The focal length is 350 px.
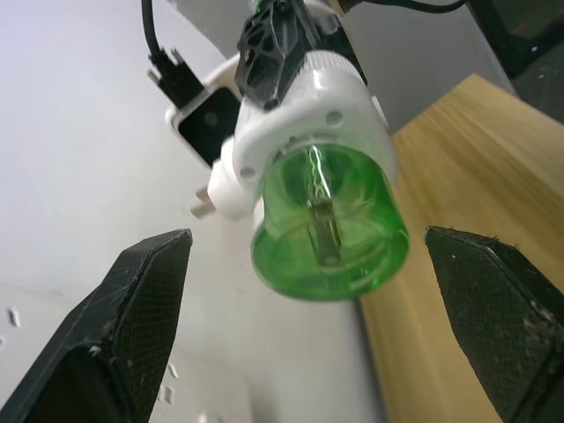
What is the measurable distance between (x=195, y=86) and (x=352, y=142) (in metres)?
0.108

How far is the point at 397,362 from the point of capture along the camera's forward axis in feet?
1.154

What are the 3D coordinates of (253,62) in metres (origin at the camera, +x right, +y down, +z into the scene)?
(-0.009, -0.049, 0.113)

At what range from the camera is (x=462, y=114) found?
441 mm

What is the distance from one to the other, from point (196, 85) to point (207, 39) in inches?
20.31

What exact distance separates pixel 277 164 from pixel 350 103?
0.029 m

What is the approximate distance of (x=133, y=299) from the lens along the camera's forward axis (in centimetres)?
6.5

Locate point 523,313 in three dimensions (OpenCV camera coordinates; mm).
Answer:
(45, 19, 64)

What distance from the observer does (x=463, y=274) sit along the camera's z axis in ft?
0.269

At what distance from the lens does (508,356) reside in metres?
0.068

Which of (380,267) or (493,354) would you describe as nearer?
(493,354)

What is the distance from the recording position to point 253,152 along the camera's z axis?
0.113 m

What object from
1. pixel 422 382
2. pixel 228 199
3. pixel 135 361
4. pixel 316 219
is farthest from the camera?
pixel 422 382

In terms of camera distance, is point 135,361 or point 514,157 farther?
point 514,157

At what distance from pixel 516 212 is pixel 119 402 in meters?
0.359

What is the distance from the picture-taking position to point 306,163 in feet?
0.334

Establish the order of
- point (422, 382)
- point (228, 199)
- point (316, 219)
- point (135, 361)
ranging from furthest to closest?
point (422, 382)
point (228, 199)
point (316, 219)
point (135, 361)

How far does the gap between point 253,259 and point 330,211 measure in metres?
0.028

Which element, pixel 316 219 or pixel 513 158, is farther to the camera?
pixel 513 158

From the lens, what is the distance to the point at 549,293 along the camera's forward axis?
65mm

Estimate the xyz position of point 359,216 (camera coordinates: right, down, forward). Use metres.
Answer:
(0.021, 0.001, 0.094)

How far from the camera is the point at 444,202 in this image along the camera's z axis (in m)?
0.396
